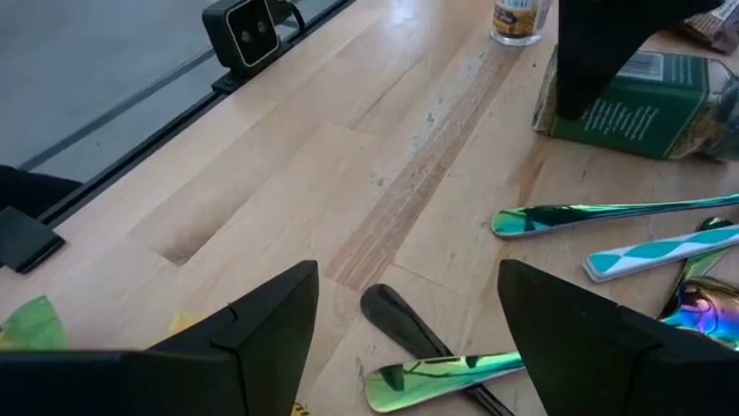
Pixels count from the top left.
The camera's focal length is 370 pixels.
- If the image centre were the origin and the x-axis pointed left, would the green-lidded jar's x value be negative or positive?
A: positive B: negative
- B
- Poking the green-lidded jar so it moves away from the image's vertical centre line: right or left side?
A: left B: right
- A
